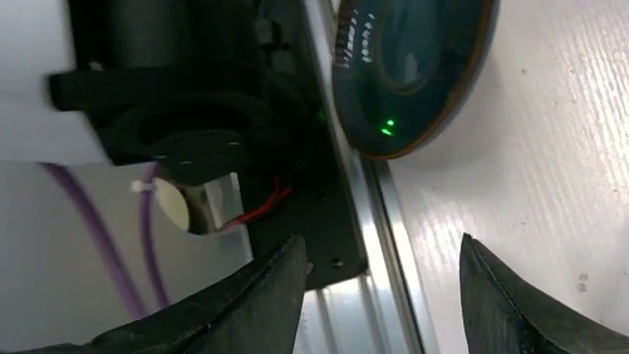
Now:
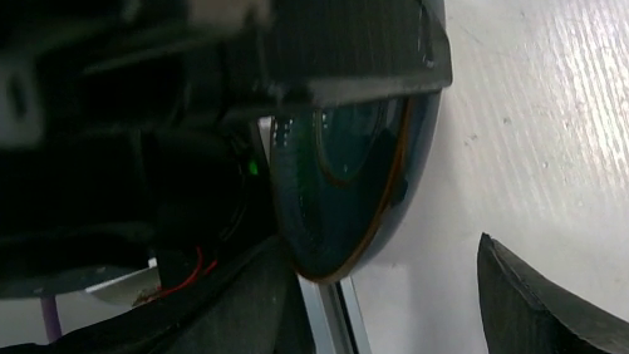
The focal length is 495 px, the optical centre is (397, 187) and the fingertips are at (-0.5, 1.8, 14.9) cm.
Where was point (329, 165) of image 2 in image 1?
[389, 78]
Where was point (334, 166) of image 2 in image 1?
[394, 78]
